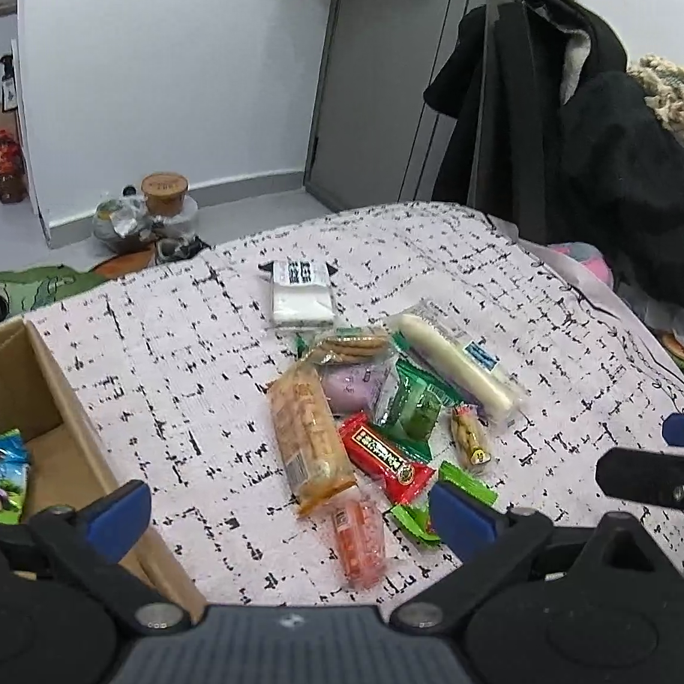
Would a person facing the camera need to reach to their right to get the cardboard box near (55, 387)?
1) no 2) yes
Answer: 2
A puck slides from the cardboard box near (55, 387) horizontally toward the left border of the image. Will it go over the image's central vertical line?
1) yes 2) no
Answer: 2
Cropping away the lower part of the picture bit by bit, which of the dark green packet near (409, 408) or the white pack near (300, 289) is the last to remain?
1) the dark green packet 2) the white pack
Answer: 2
